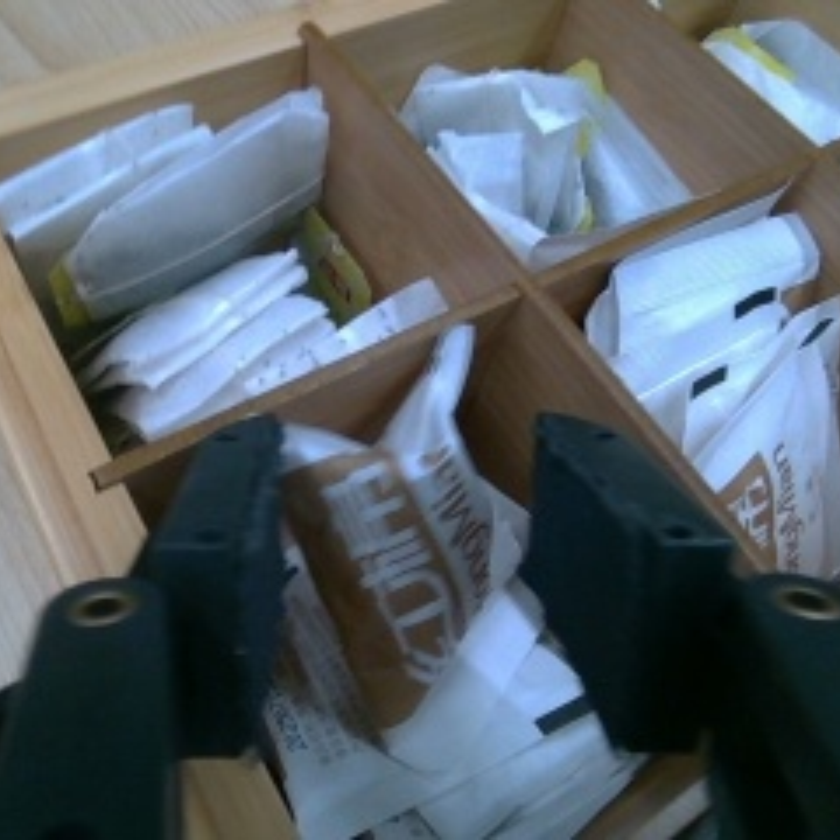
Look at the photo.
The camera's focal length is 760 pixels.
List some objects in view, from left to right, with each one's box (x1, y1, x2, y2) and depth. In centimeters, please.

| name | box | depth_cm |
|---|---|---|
| white paper packet | [63, 88, 329, 318] | 14.2 |
| white paper packet | [77, 248, 308, 388] | 13.5 |
| white paper packet | [112, 294, 329, 441] | 13.0 |
| white paper packet | [284, 326, 532, 766] | 10.4 |
| white paper packet | [427, 130, 525, 217] | 15.2 |
| white paper packet | [584, 214, 819, 357] | 13.1 |
| white paper packet | [584, 98, 693, 228] | 16.7 |

